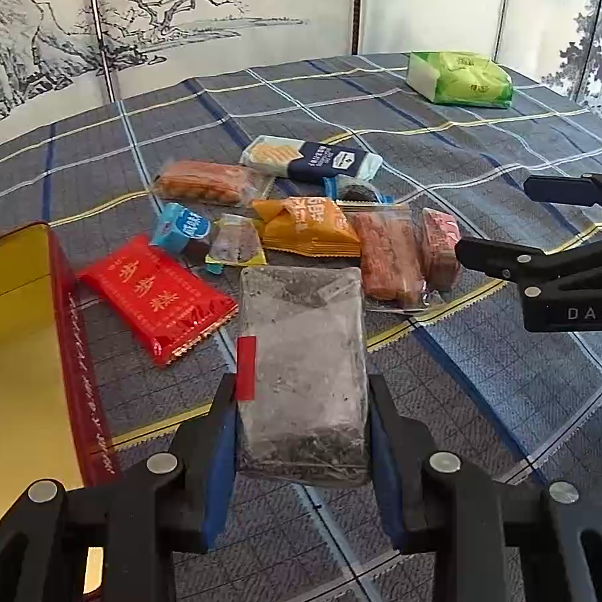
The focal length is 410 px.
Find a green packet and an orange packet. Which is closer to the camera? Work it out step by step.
Green packet: at (445, 76), depth ≈ 46.8 cm
Orange packet: at (301, 226), depth ≈ 26.7 cm
Depths: 26.7 < 46.8
Closer: orange packet
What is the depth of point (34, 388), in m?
0.207
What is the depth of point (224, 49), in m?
0.654
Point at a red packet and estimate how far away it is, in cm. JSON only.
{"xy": [169, 309], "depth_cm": 23.7}
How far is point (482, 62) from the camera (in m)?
0.497
